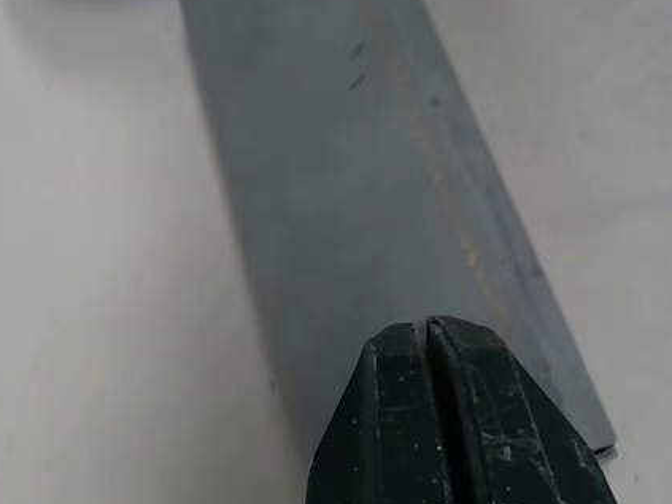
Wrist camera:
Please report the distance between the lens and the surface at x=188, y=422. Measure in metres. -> 0.150 metres from the camera.
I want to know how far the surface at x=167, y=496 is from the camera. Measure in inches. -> The depth is 5.8 inches.
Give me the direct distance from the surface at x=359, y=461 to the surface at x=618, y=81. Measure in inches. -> Close to 4.1 inches.
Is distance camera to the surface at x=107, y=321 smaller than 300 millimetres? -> yep
